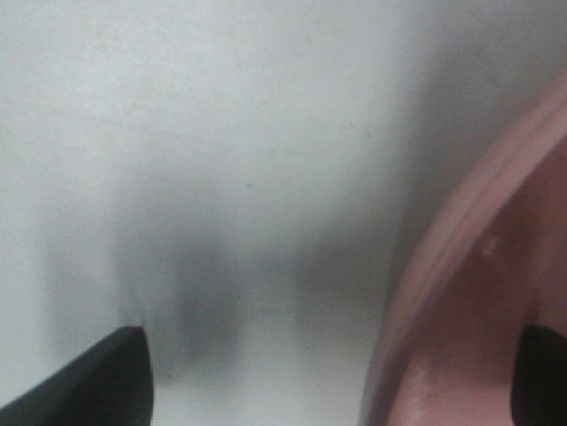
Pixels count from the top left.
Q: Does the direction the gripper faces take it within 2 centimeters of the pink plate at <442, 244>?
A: no
